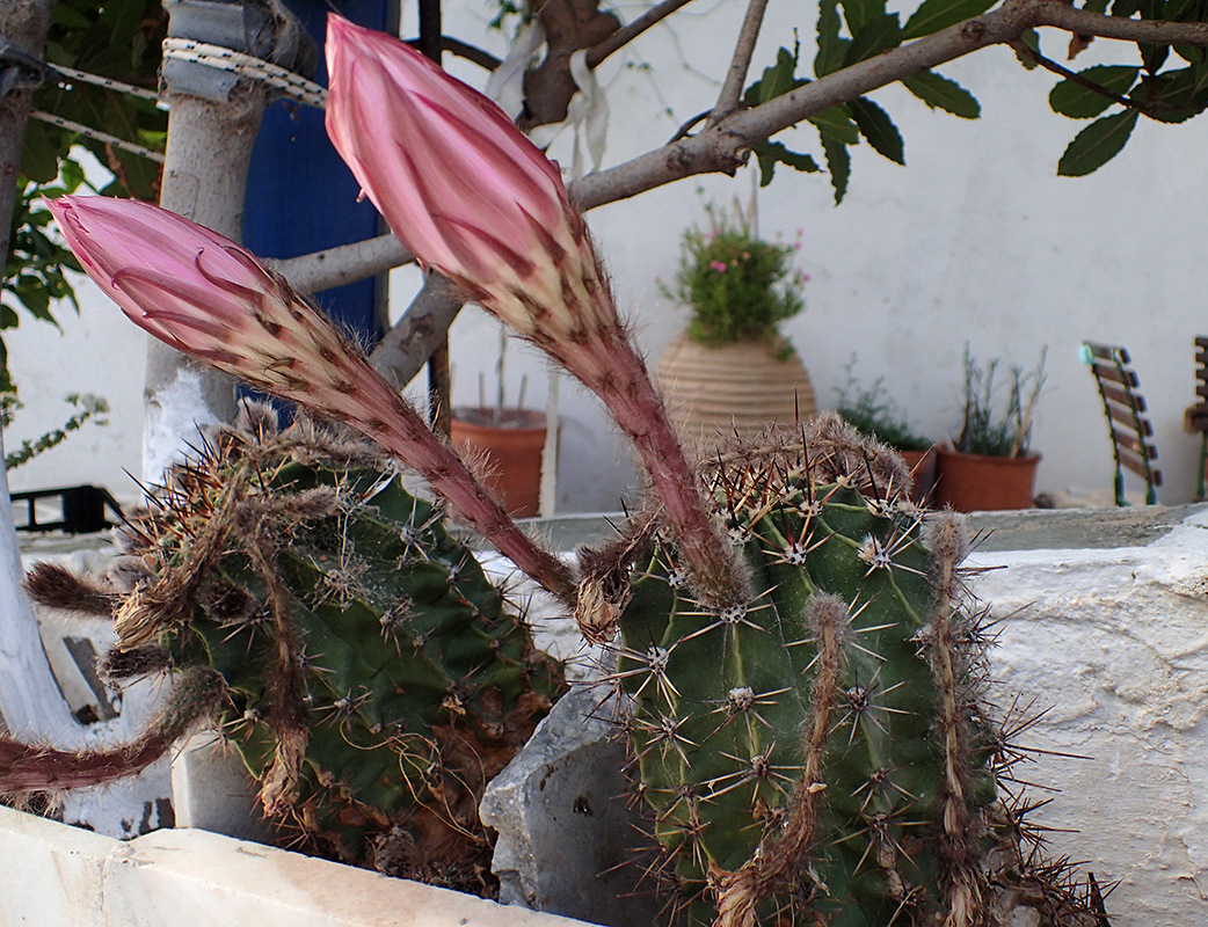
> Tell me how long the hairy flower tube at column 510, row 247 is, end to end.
19.0 cm.
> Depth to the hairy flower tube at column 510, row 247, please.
41.1 cm.
